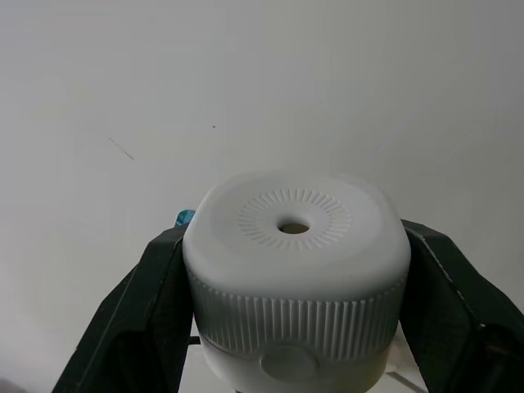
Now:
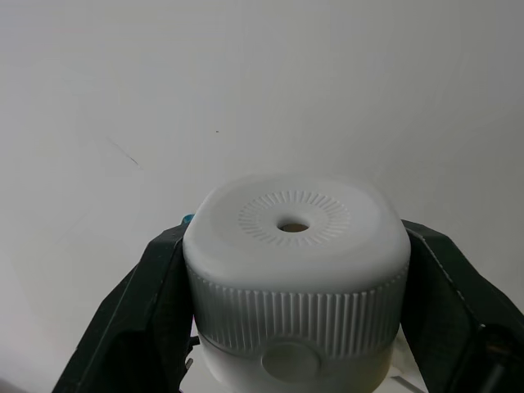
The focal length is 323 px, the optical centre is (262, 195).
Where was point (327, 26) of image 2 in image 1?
[320, 21]
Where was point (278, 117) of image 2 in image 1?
[272, 113]
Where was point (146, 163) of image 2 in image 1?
[139, 160]
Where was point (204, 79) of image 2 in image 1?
[197, 74]
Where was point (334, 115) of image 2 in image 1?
[328, 110]
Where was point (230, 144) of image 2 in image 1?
[224, 140]
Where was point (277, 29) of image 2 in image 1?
[270, 23]
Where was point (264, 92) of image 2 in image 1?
[257, 88]
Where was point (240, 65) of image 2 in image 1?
[233, 61]
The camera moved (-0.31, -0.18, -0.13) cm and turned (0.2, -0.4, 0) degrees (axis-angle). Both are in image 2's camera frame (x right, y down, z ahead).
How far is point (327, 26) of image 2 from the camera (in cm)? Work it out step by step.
Match in image 1: (320, 21)
Lens distortion: small
Without the rotation = (320, 21) rotated by (-0.2, 0.4, 0) degrees = (322, 22)
Disparity in x = 322 − 327 = -5 px, too small to triangulate
Depth by eye ≈ 17.8 cm
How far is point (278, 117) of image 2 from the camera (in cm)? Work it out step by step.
Match in image 1: (272, 113)
Lens distortion: small
Without the rotation = (272, 113) rotated by (-0.2, 0.4, 0) degrees = (274, 114)
Disparity in x = 274 − 278 = -4 px, too small to triangulate
Depth by eye ≈ 22.2 cm
